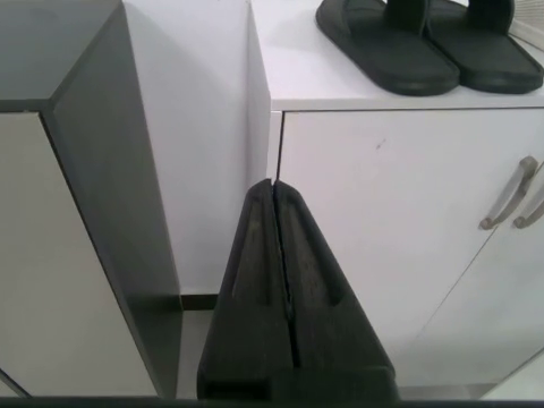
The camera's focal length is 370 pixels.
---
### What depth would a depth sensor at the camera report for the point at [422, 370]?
0.706 metres

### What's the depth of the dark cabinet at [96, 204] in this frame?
0.374 metres

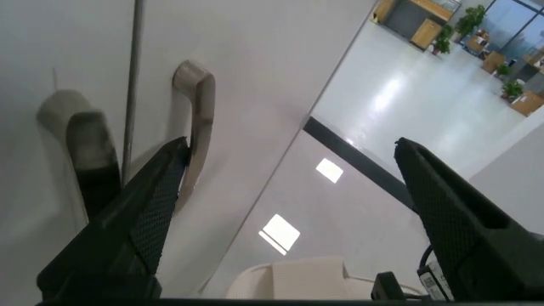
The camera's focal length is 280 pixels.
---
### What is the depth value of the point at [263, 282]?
0.269 metres

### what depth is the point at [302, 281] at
0.258 metres

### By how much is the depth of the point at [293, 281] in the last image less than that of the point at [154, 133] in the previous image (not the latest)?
0.330 metres

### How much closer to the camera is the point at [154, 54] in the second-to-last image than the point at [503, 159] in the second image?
0.665 metres

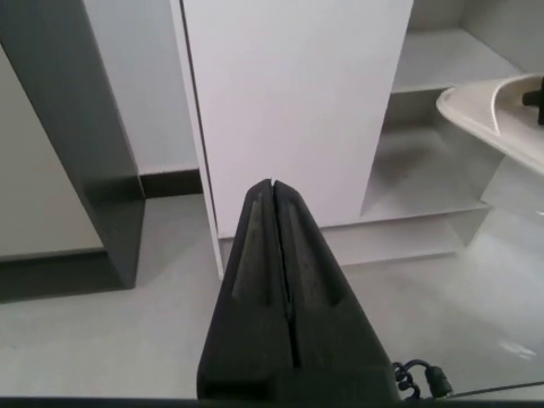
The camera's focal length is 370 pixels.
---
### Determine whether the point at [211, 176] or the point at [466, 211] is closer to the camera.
the point at [211, 176]

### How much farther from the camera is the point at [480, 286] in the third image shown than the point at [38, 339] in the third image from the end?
0.232 metres

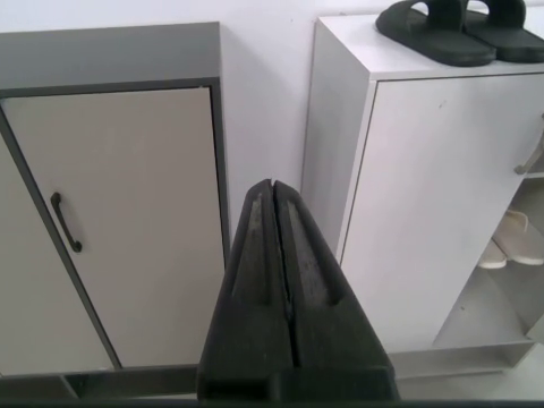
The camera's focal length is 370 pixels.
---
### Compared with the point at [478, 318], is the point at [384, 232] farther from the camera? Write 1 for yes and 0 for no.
0

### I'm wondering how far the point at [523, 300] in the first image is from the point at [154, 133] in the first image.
0.598 metres

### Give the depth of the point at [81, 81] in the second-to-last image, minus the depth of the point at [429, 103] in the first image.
0.250 metres

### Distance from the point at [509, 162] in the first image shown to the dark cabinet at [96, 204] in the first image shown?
0.397 metres

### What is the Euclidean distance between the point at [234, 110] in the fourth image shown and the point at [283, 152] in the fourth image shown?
0.136 metres

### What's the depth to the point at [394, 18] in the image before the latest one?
0.415 metres

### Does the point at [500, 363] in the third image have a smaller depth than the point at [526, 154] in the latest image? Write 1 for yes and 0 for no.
0

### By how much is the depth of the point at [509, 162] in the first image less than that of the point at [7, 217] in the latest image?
0.121 metres

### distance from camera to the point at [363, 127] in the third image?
0.516 metres

